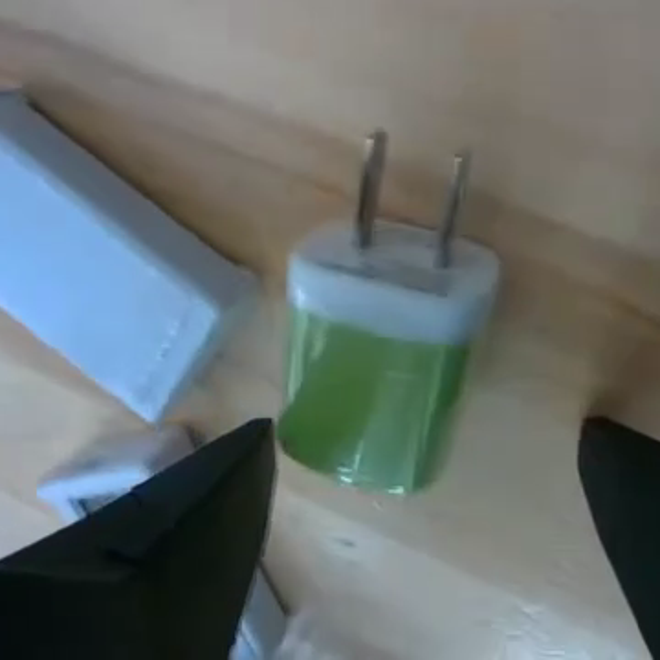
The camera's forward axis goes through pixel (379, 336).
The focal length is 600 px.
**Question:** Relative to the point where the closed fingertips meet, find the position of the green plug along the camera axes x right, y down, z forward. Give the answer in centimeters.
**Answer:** (-0.9, -1.5, -2.5)

